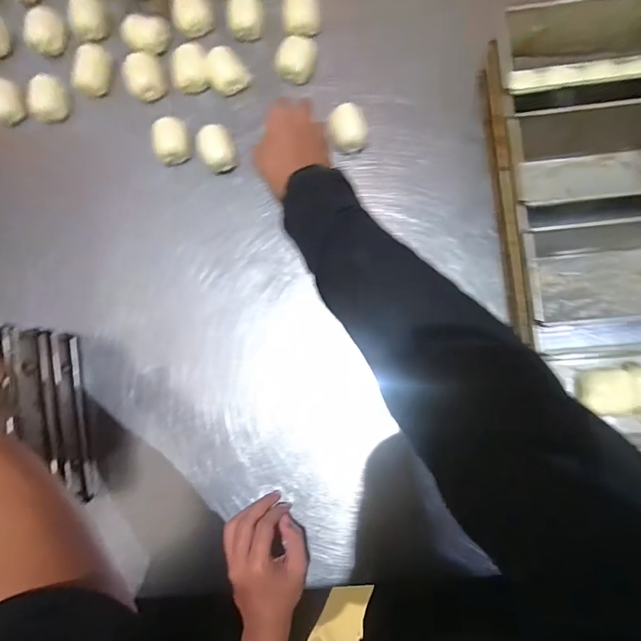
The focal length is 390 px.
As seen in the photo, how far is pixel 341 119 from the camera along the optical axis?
1.600ft

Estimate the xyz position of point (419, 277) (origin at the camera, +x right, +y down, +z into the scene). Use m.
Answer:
(0.074, -0.031, 0.289)

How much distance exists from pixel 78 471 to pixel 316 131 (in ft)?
1.588

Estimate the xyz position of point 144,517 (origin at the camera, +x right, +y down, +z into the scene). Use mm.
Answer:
(-219, 250, 507)

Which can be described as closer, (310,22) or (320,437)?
(320,437)

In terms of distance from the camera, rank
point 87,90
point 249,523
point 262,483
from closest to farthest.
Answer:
1. point 249,523
2. point 262,483
3. point 87,90

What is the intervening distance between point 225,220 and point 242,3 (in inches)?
10.63

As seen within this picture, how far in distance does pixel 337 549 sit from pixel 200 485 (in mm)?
180

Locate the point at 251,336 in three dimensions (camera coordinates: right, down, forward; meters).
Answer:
(-0.084, 0.022, 0.506)

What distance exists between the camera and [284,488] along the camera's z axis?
0.462 m

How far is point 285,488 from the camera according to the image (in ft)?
1.517

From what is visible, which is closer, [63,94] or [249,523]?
[249,523]

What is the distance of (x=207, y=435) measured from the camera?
19.31 inches

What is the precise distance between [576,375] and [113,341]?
0.563 m

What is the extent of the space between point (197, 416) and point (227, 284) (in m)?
0.169

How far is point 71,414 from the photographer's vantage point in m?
0.502

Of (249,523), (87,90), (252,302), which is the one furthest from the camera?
(87,90)

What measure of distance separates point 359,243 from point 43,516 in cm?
31.8

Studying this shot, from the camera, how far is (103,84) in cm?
57.4

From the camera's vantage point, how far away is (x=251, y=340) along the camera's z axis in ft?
1.654

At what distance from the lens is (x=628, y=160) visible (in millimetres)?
457

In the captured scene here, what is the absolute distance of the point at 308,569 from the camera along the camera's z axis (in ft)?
1.440

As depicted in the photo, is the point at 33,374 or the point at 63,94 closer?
the point at 33,374
